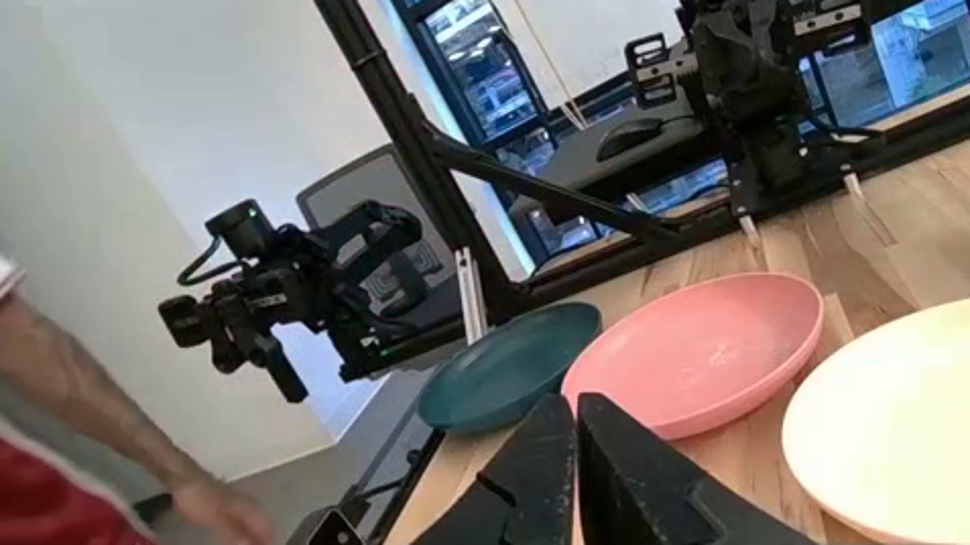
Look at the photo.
From where this photo was taken, how far away is the light pink plate at (698, 356)?
A) 52.7 cm
B) 85.5 cm
Answer: A
Does the light pink plate at (698, 356) lie left or right of the jaws?
A) left
B) right
Answer: B
